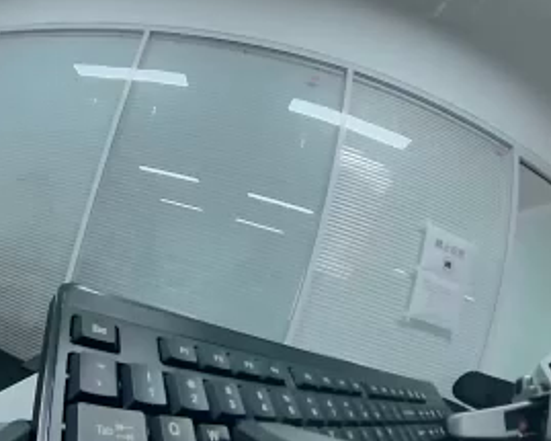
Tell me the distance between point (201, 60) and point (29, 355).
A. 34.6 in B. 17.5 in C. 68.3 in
C
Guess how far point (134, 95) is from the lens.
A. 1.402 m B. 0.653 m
A
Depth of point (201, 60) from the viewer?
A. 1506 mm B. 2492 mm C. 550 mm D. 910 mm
A
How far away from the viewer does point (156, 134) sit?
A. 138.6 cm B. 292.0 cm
A
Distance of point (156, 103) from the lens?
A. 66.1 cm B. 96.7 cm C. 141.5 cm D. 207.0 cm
C
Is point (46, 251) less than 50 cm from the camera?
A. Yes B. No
B
